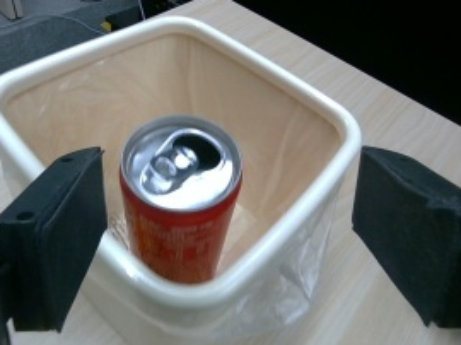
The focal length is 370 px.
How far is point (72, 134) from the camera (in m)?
0.244
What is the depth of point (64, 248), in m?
0.073
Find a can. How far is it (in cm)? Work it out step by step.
Position in the image: (181, 173)
Opposite edges: (120, 181), (232, 211)
Span in the image = sqrt((232 - 120)^2 + (211 - 181)^2) = 116 px
Real span: about 5.1 cm
Distance = focal length * real span / span in the image = 370 * 5.1 / 116 = 16.3 cm
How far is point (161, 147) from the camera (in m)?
0.169
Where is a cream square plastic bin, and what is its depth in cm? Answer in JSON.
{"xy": [166, 67], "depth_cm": 27.6}
